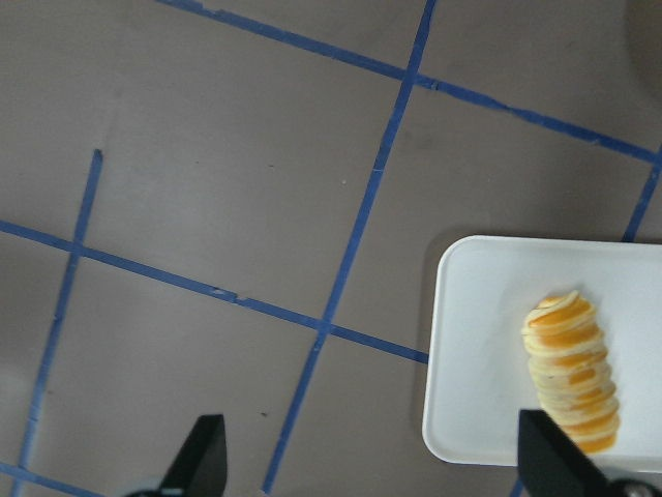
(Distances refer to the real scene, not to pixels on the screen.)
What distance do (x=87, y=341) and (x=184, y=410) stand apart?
0.115m

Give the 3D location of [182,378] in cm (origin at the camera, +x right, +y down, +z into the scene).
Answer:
(-14.5, 12.5, 46.5)

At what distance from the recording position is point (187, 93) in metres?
0.425

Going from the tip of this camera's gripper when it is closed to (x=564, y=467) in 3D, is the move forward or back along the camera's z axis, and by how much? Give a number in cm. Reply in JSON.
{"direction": "back", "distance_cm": 4.5}

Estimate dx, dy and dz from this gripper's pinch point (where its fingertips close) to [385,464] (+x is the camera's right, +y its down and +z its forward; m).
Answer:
(0.039, 0.154, 0.313)

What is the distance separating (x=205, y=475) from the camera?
0.403 ft

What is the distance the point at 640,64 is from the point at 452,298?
0.850ft

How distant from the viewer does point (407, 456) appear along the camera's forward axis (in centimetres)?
47.1

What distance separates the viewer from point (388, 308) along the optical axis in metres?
0.450

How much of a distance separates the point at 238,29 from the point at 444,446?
1.406 ft

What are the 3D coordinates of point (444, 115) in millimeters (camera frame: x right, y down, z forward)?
(98, -117, 423)

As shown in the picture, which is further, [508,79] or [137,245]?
[137,245]

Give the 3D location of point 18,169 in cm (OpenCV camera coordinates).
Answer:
(-28.8, -7.3, 43.8)

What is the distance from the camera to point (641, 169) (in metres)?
0.426

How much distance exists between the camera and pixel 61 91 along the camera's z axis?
1.400 feet

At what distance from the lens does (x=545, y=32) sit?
0.411 meters

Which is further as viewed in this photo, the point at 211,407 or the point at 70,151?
the point at 211,407

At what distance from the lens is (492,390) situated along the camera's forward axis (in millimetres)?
458

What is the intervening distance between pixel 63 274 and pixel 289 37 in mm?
301

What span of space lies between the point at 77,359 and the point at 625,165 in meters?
0.540

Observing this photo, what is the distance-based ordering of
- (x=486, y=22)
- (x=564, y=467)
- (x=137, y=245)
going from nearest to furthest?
1. (x=564, y=467)
2. (x=486, y=22)
3. (x=137, y=245)

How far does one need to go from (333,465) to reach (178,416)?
160 mm

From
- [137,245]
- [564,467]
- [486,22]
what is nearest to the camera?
[564,467]

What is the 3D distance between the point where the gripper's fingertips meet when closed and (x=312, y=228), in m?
0.292

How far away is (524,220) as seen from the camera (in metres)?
0.435

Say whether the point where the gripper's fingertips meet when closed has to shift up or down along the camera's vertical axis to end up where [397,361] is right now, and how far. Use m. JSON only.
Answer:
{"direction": "down", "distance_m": 0.050}

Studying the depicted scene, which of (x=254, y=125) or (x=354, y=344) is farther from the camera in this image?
(x=354, y=344)
